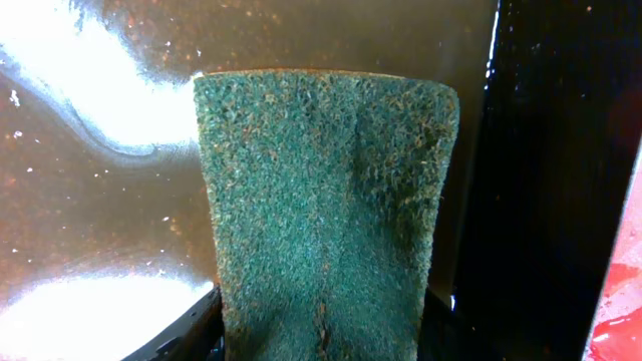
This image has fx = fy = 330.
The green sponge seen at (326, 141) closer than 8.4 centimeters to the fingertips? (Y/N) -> Y
